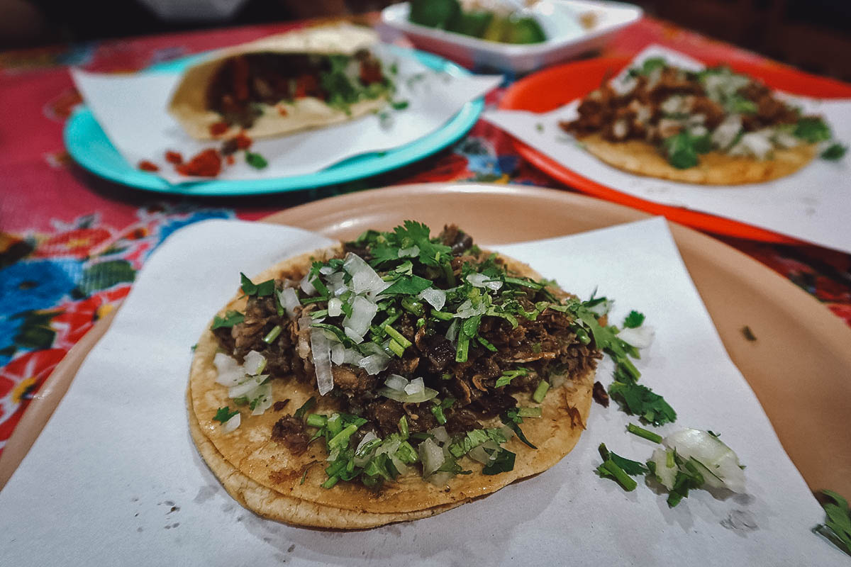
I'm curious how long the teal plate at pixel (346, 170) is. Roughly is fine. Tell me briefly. 8 inches.
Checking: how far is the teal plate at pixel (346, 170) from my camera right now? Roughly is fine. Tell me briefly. 11 inches, roughly.
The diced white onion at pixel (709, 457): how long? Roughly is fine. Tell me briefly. It measures roughly 1 inch.
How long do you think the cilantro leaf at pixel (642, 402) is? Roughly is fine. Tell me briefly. 1 inch or so.
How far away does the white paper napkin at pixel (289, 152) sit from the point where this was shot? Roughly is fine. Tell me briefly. Its depth is about 12 inches.
